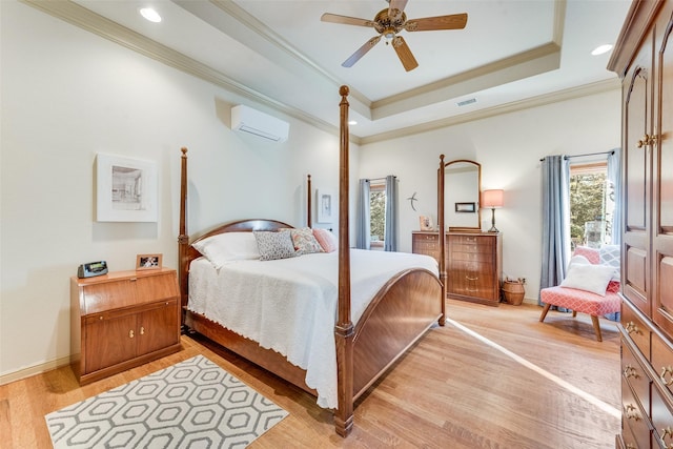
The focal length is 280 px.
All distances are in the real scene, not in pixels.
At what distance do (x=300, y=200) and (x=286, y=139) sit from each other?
3.13 ft

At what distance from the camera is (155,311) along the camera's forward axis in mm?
2420

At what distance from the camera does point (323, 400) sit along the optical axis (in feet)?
5.47

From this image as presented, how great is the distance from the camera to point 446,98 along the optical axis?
3.99 m

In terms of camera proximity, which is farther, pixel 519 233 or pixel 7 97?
pixel 519 233

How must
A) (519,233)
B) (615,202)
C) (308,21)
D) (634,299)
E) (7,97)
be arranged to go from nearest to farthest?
(634,299) < (7,97) < (308,21) < (615,202) < (519,233)

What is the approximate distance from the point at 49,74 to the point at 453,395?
3.90 m

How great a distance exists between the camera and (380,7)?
2672mm

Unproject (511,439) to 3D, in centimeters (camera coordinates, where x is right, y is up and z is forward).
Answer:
(97, -119, 157)

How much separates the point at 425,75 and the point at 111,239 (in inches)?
161

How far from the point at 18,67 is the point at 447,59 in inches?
160

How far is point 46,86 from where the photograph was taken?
2229mm

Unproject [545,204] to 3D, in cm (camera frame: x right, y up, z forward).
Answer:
(284, 27, 385)

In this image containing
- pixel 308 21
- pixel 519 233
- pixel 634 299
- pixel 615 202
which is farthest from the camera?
pixel 519 233

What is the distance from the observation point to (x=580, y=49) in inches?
113

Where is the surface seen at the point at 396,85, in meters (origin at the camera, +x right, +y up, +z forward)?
(0.89, 2.03, 4.14)

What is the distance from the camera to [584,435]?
1.58 meters

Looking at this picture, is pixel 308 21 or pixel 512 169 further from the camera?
pixel 512 169

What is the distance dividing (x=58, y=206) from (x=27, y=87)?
910mm

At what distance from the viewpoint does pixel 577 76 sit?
11.0 feet

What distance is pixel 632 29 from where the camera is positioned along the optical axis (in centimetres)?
114

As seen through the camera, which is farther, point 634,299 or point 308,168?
point 308,168

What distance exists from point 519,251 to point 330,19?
3885 millimetres
